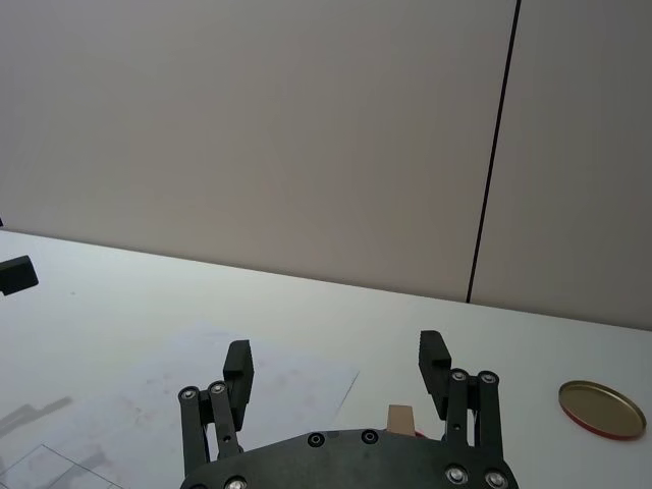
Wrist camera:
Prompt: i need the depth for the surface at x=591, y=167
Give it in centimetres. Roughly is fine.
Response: 43cm

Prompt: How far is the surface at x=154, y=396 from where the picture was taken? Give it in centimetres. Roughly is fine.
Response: 37cm

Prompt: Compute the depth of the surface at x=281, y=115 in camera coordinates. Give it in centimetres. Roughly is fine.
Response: 51cm

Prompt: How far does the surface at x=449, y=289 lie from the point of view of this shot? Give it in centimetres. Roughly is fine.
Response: 53cm

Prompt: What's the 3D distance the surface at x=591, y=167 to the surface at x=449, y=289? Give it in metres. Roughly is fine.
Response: 0.22m

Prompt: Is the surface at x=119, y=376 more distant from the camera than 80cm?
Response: no

